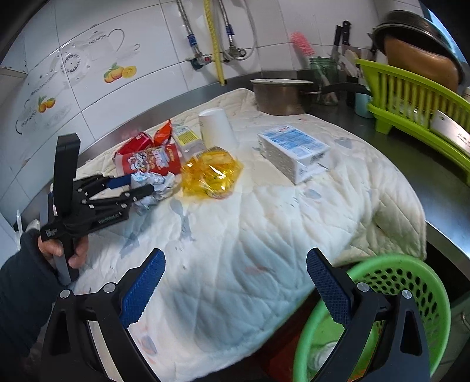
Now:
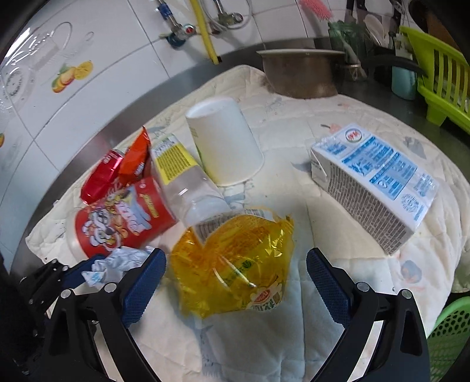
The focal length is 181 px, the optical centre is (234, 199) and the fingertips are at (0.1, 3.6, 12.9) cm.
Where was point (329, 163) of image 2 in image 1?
[264, 140]
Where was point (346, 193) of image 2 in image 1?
[272, 155]
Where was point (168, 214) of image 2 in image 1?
[179, 161]
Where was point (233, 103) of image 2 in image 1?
[223, 111]
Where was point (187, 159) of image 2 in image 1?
[195, 136]
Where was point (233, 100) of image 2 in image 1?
[223, 110]
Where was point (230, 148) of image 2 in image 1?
[218, 134]
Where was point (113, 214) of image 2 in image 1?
[149, 155]
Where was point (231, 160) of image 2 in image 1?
[218, 140]
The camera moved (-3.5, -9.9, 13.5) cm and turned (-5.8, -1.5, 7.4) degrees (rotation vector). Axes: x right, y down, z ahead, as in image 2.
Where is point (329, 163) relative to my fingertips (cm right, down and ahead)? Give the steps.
Match in image 1: (264, 140)
Lens distortion: too large to triangulate
Depth by eye: about 12.6 cm
Right of the camera: about 7.4 cm
Down from the camera: about -2.8 cm
Offset = (right, down, depth) - fingertips = (7.4, -2.8, 12.6) - (0.1, 3.6, 12.9) = (7.3, -6.4, -0.3) cm
If I closed now, would that point be between the fingertips? no
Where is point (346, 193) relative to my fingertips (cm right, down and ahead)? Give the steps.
Match in image 1: (272, 155)
Lens distortion: too large to triangulate
Depth by eye: about 12.3 cm
Right of the camera: about 8.9 cm
Down from the camera: about -0.5 cm
Offset = (right, down, depth) - fingertips = (8.9, -0.5, 12.3) - (0.1, 3.6, 12.9) = (8.8, -4.1, -0.6) cm
If I closed now, would that point be between the fingertips? no
